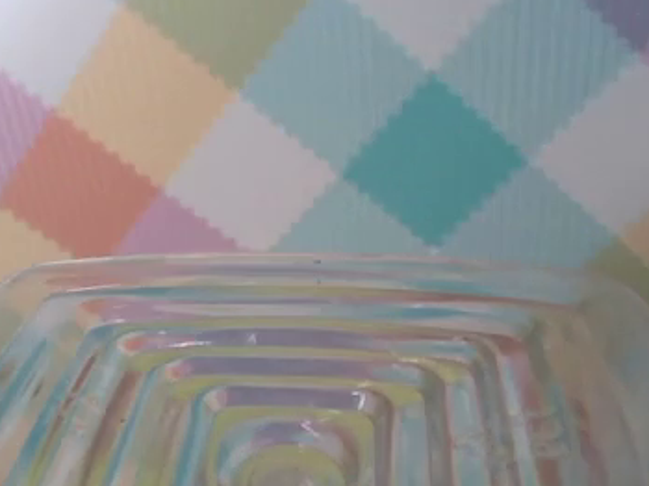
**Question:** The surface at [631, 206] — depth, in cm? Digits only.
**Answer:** 50.4

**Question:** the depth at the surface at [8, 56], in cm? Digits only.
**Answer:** 46.6

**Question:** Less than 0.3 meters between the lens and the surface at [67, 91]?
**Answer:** No.

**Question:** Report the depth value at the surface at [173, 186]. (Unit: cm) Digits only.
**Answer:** 50.4

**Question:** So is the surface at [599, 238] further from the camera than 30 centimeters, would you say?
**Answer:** Yes.

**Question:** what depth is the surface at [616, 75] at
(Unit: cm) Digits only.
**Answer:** 46.6

